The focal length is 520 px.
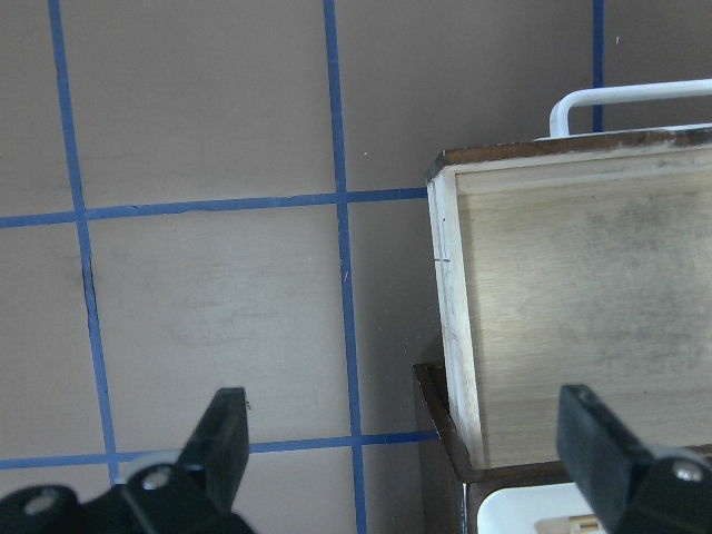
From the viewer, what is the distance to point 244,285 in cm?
48.5

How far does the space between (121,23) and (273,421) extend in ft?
1.264

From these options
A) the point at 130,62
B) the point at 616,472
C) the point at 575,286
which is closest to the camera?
the point at 616,472

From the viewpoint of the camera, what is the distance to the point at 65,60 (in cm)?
45.6

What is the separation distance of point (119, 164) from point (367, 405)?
0.320 meters

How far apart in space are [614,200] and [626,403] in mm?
146

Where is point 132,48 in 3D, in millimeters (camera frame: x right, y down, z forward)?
(-204, -191, 456)

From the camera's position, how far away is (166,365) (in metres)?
0.493

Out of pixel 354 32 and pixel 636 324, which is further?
pixel 354 32

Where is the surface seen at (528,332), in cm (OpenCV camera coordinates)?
(11.7, 4.8, 37.3)

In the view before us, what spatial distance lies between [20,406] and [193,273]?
212mm

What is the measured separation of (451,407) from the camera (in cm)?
38.3

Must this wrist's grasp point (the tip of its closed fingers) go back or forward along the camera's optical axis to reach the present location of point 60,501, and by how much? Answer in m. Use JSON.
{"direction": "back", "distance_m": 0.067}

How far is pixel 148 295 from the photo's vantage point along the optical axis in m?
0.484

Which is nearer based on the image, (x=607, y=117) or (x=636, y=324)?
(x=636, y=324)

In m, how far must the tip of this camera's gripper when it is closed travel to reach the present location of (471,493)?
0.166

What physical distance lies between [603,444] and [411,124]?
0.395 metres

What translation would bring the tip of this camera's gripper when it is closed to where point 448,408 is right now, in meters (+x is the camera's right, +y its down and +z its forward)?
(0.052, 0.071, 0.237)

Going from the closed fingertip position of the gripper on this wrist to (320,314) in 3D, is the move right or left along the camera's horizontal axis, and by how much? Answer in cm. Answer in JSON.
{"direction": "left", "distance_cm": 5.3}

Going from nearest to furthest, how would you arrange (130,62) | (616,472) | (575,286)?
(616,472) → (575,286) → (130,62)

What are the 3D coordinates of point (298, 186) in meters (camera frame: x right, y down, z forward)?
(-0.061, -0.072, 0.476)

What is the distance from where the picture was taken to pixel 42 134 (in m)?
0.463

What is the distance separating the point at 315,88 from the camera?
0.465m

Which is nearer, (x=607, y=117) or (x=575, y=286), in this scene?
(x=575, y=286)

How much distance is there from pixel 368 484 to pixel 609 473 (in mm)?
438

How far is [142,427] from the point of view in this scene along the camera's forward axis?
0.499 metres

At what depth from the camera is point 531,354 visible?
37.3 cm
